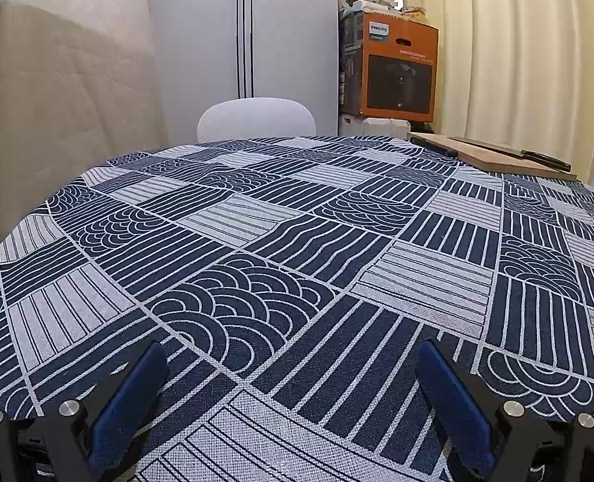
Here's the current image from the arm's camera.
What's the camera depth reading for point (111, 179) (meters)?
0.370 meters
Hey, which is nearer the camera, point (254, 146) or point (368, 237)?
Point (368, 237)
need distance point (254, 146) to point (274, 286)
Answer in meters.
0.400 meters
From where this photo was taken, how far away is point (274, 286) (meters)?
0.162 meters
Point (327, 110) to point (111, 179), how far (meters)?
1.422 meters
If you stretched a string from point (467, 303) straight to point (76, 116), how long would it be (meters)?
0.530 meters
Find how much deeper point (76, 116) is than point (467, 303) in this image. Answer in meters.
0.210 meters
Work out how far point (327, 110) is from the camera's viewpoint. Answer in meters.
1.576 meters
